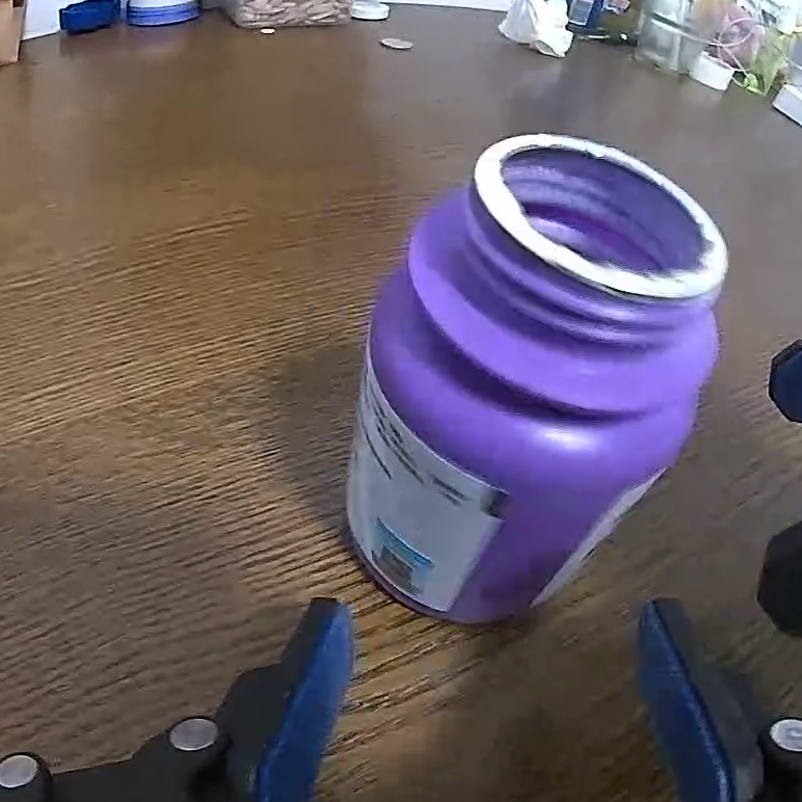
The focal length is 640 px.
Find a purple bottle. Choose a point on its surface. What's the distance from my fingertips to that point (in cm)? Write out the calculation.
Where the fingertips would meet: pixel (490, 616), depth ≈ 13.1 cm
Purple bottle: pixel (539, 359), depth ≈ 9.4 cm
Forward = object depth - fingertip depth = 9.4 - 13.1 = -3.7 cm
Right of the fingertips ≈ 0.7 cm
Down from the fingertips ≈ -4.8 cm
Total distance = sqrt(forward^2 + right^2 + down^2) = sqrt((-3.7)^2 + 0.7^2 + (-4.8)^2) = 6.1 cm
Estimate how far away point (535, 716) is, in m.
0.140
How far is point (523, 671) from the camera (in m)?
0.146
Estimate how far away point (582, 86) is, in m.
0.436
